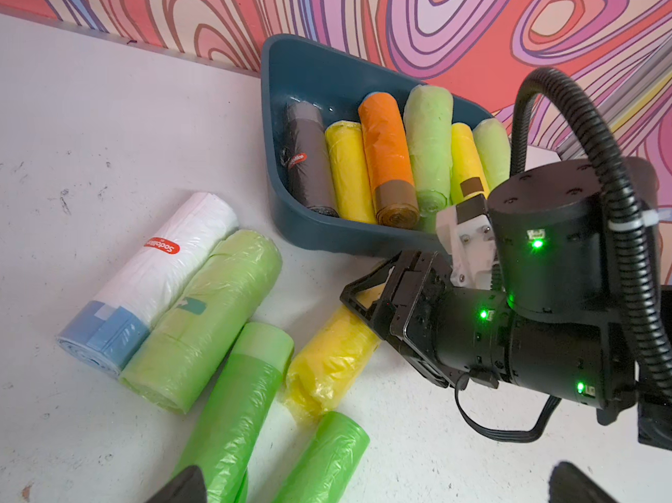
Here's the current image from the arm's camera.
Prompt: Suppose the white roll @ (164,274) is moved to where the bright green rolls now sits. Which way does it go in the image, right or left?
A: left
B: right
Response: B

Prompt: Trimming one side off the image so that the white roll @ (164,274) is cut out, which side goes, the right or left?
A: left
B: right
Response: A

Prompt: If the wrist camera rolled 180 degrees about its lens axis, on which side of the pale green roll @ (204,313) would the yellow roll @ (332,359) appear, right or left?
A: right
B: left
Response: B

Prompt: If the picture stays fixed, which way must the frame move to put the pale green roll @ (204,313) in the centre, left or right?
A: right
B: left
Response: B

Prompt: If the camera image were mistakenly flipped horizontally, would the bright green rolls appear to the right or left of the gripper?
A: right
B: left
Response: A

